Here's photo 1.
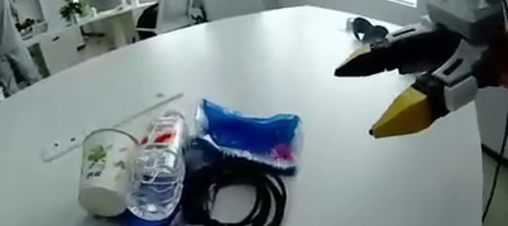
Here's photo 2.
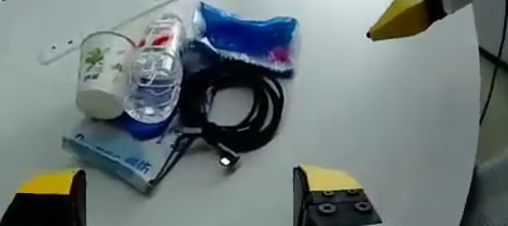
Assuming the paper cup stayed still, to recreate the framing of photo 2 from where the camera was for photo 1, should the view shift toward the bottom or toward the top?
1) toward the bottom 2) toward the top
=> 1)
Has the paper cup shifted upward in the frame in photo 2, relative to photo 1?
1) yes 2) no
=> 1)
